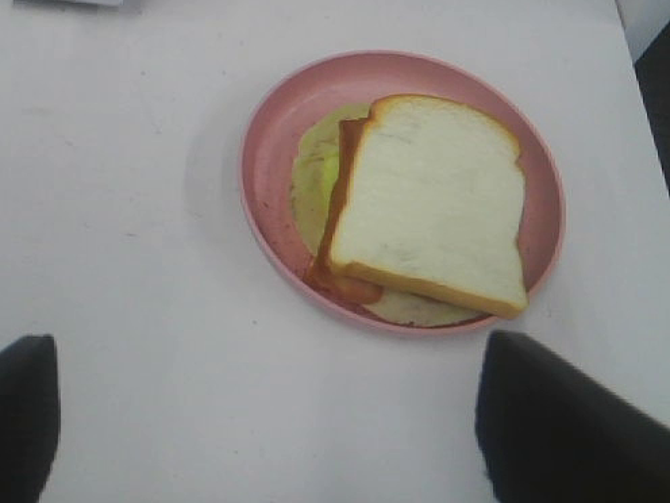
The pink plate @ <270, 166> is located 13.2 in from the end effector's fingertips.
